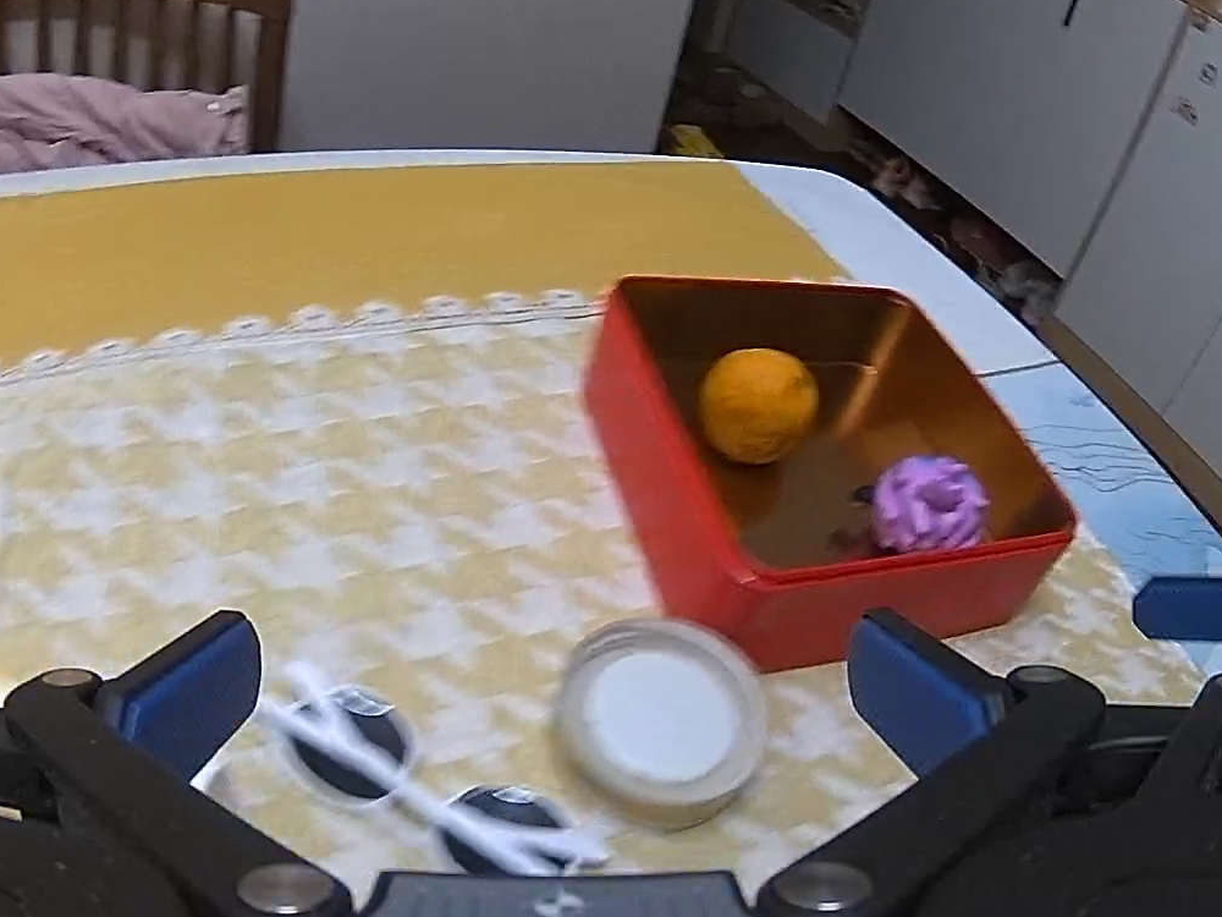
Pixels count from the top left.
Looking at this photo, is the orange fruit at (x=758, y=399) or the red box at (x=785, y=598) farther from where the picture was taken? The orange fruit, by depth.
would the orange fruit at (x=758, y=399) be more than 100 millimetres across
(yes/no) No
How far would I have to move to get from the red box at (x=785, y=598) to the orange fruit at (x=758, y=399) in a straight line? Looks like 0.115 metres.
